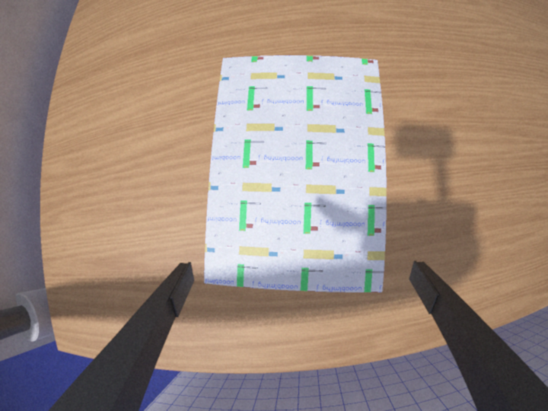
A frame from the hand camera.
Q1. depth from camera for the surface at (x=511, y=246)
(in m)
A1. I'd estimate 0.282 metres.

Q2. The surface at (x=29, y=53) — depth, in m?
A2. Roughly 0.365 metres.

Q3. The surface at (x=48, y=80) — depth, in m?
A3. Maybe 0.437 metres.

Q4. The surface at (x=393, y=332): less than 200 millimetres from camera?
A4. No

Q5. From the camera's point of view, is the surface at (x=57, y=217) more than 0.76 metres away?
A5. No

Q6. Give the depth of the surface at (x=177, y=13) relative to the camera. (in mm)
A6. 364 millimetres from the camera.

